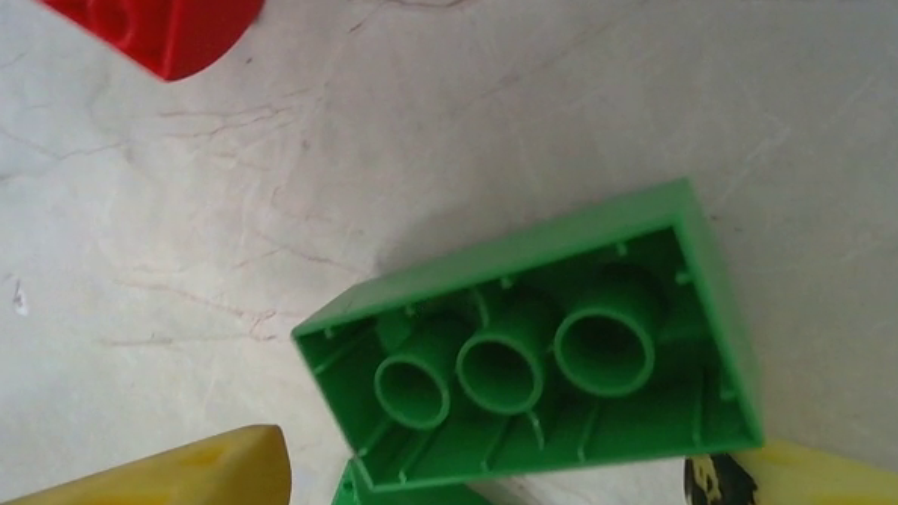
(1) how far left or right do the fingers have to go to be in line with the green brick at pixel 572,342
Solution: right: 1.2 cm
